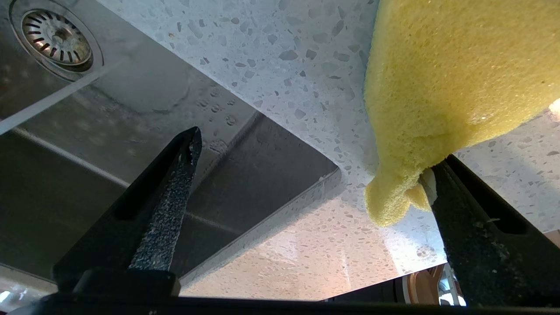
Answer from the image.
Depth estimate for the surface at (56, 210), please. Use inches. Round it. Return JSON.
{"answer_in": 20}
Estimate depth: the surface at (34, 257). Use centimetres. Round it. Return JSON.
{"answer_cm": 46}
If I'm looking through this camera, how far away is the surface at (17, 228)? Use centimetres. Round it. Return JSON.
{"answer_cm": 47}
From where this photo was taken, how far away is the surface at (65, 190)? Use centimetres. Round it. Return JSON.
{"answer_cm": 52}
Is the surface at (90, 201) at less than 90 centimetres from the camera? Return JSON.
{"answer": true}
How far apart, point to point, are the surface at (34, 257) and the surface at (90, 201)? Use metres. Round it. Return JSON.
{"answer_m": 0.12}
